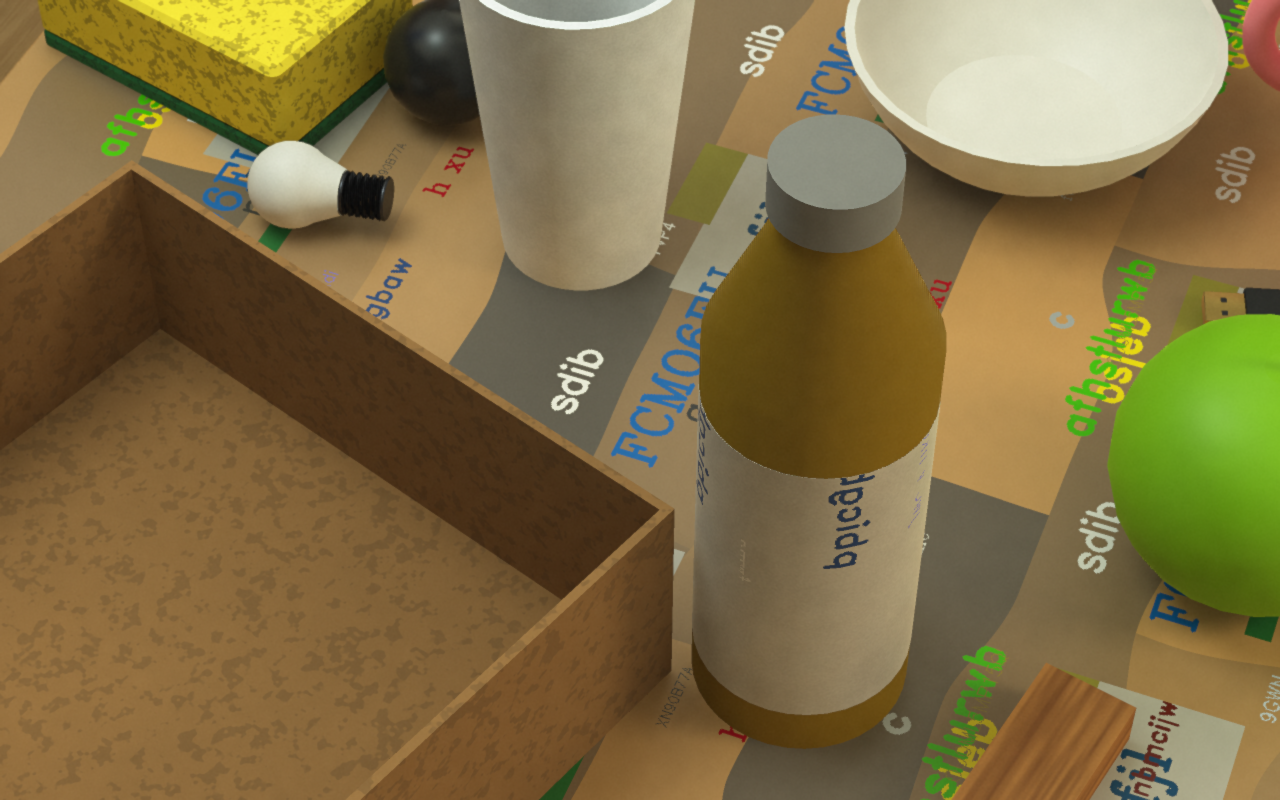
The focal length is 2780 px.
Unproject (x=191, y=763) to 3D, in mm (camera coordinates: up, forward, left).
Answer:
(-92, 708, 114)

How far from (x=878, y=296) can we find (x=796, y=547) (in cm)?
7.3

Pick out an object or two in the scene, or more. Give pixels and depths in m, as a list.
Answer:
- ball [432, 64]: 0.844 m
- bulb [313, 188]: 0.825 m

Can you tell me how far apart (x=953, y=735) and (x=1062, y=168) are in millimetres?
182

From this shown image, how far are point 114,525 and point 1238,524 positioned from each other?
0.30 meters

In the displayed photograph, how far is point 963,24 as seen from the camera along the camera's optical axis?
88.8 cm

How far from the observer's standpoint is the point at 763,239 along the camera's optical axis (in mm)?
618

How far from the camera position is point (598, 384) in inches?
31.49

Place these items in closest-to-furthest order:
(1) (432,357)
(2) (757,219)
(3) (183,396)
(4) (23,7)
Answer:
(1) (432,357), (3) (183,396), (2) (757,219), (4) (23,7)

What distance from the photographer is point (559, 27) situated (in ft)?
2.42

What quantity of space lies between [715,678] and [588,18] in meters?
0.21

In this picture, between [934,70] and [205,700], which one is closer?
[205,700]

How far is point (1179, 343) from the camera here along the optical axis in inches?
28.59

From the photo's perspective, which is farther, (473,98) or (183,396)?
(473,98)

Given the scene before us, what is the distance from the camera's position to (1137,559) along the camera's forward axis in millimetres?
757

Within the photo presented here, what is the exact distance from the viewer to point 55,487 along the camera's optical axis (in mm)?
769

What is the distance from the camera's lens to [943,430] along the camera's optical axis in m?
0.79

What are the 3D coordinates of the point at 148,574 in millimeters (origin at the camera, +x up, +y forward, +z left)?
(-47, 749, 132)
